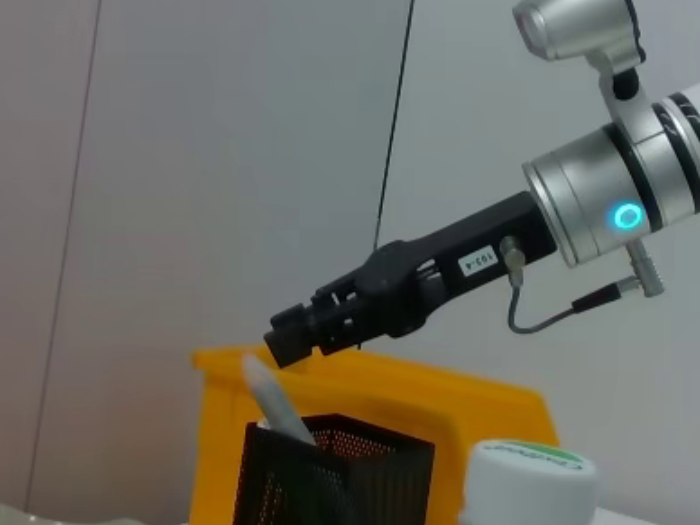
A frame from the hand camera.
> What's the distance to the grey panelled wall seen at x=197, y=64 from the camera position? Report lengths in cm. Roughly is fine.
Around 75cm.
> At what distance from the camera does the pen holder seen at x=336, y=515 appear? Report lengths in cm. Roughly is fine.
Around 52cm.
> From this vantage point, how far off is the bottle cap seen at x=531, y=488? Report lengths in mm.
Around 252mm.
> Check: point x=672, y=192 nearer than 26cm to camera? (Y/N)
N.
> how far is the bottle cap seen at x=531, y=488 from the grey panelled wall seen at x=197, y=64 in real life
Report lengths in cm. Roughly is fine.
Around 55cm.
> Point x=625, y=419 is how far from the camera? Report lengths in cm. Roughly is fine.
Around 92cm.
